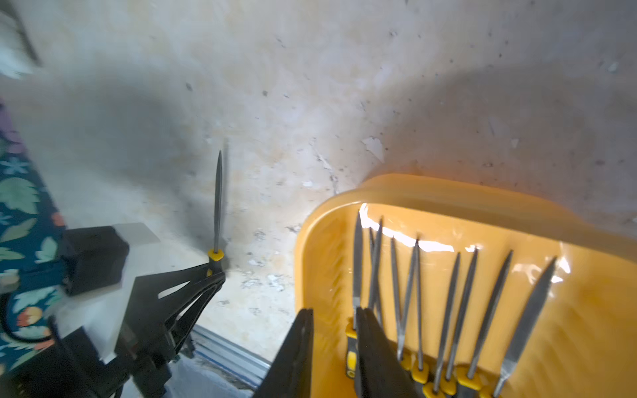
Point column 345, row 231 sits 18.0 centimeters from the camera.
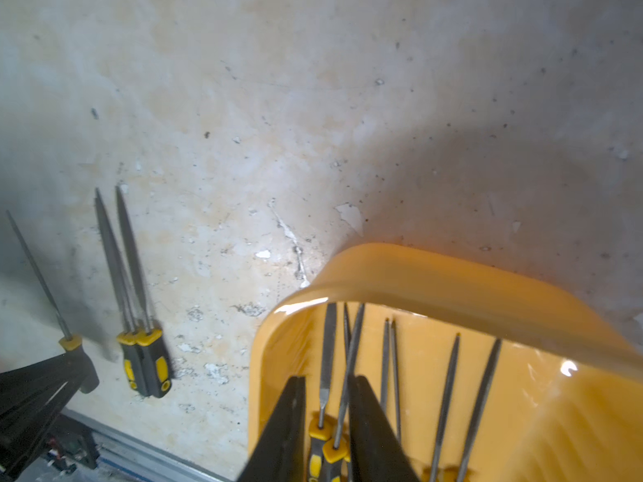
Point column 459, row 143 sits 12.6 centimeters from the camera.
